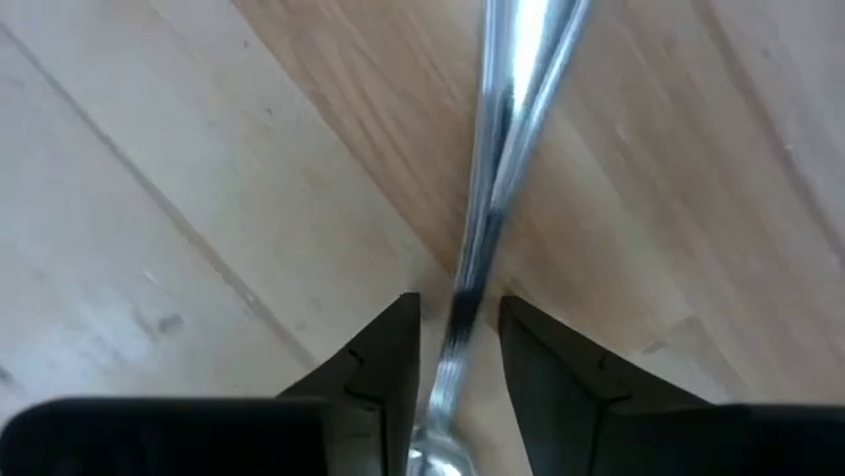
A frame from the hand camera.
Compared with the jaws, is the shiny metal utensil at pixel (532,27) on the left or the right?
Right.

